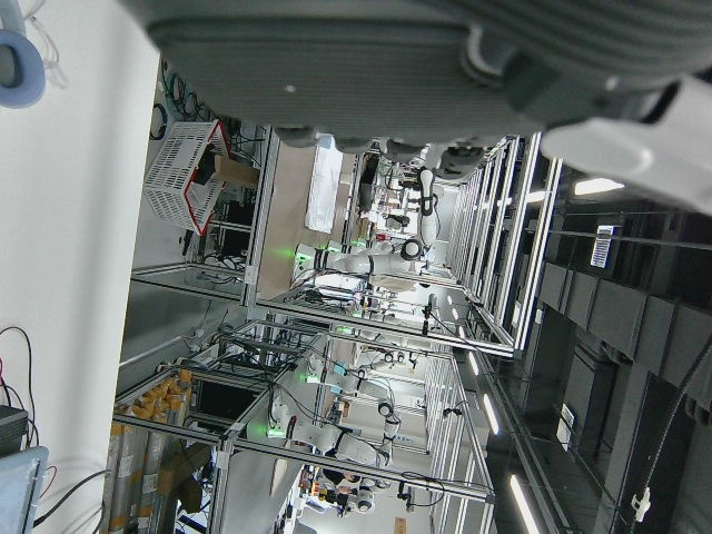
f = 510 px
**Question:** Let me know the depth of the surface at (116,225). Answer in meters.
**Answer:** 1.015 m

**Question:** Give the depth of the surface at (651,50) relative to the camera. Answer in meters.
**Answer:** 0.073 m

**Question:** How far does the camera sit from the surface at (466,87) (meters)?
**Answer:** 0.097 m

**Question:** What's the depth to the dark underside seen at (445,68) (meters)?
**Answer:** 0.092 m

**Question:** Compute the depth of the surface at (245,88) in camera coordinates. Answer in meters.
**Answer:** 0.106 m

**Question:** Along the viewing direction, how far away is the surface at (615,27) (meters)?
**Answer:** 0.071 m

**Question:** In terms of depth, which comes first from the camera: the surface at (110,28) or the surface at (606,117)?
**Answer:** the surface at (606,117)

